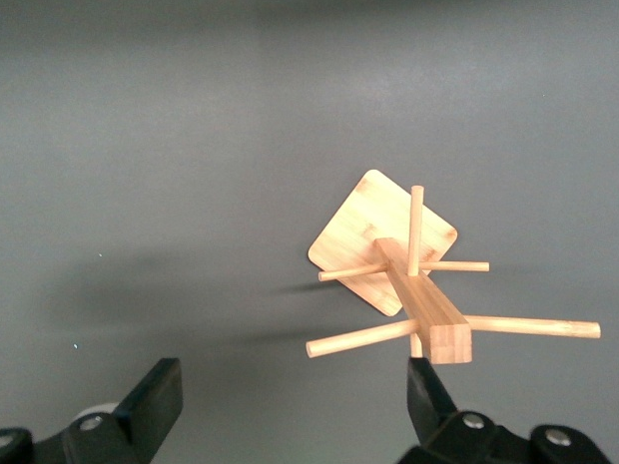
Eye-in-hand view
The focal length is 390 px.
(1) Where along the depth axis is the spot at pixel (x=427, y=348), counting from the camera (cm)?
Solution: 25.2
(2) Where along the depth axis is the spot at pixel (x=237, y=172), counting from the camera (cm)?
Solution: 56.6
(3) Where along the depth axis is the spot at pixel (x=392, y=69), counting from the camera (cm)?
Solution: 53.7
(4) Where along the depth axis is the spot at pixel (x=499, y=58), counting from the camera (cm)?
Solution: 52.8
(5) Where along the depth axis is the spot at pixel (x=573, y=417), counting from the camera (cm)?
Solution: 58.7
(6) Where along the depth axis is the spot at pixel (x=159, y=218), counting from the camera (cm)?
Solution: 58.1
